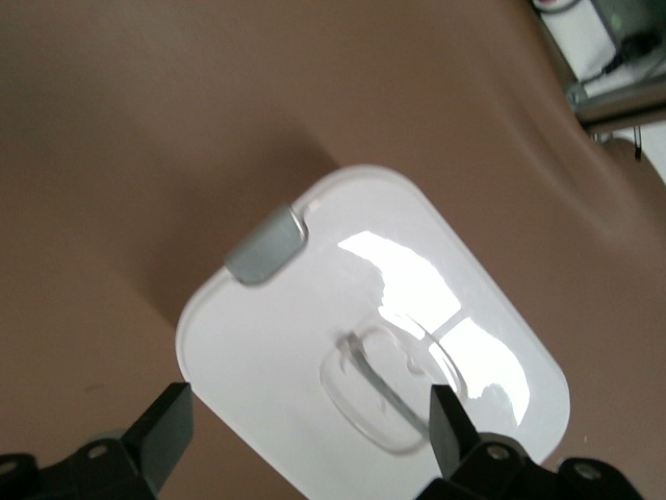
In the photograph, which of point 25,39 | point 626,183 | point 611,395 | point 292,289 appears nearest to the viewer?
point 292,289

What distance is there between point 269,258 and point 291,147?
19.1 centimetres

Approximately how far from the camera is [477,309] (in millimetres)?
336

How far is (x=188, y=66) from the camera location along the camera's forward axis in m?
0.42

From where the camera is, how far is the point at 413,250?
0.32 meters

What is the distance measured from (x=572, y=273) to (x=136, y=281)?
53.3 centimetres

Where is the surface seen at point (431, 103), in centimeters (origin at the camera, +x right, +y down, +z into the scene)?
(11.0, -17.5, 46.7)

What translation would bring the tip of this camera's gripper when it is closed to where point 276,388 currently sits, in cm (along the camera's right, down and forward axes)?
(-3.7, 4.2, 15.0)

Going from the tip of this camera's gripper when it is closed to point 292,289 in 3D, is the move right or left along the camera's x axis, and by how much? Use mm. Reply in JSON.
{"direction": "left", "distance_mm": 23}

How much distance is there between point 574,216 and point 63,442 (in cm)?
66.2

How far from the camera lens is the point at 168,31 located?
410 millimetres

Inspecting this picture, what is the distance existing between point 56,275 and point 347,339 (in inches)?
12.57

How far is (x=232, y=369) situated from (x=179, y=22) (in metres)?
0.35

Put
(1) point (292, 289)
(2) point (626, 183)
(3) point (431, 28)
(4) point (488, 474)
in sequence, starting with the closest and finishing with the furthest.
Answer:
(4) point (488, 474), (1) point (292, 289), (3) point (431, 28), (2) point (626, 183)

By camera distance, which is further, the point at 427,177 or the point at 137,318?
the point at 427,177

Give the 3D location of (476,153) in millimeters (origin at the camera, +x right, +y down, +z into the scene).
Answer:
(168, -121, 483)

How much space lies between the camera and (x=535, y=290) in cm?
51.9

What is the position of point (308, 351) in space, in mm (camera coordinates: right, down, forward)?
(-22, 76, 316)

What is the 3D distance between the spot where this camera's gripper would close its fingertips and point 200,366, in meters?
0.17

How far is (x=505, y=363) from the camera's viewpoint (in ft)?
1.14

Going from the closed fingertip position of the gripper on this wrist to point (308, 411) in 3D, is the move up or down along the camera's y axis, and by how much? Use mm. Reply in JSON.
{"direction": "down", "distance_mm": 64}

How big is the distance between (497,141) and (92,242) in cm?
47.4

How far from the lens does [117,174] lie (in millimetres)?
417

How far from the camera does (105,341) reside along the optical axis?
434mm

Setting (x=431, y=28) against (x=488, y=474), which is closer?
(x=488, y=474)

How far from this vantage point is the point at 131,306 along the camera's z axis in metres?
0.43

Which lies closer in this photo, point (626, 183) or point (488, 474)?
point (488, 474)
